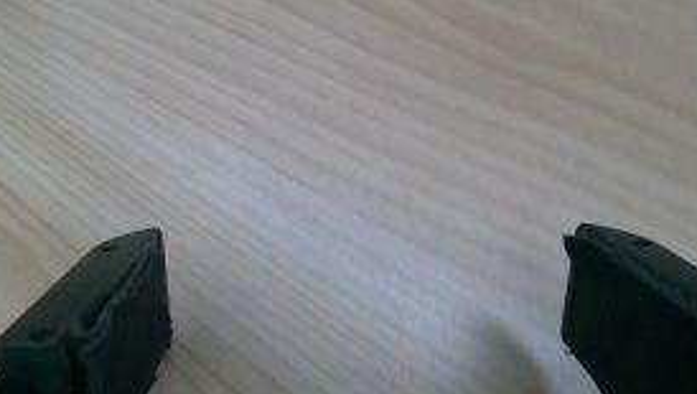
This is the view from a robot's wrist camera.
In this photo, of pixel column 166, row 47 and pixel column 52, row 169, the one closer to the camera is pixel column 52, row 169.
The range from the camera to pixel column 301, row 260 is 4.6 inches.
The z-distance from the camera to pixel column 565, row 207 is 5.2 inches.
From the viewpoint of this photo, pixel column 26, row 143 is 4.7 inches away.
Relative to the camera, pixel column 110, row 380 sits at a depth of 2.6 inches.
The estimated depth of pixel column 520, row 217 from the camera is 5.1 inches.
